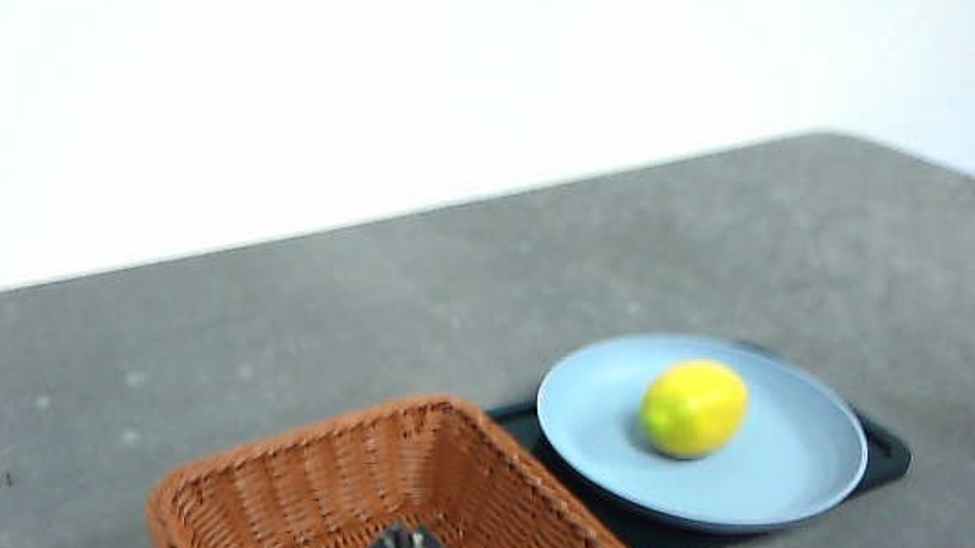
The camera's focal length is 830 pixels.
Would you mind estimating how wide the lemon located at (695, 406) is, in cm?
6.4
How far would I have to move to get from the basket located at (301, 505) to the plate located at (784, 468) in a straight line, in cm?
30.3
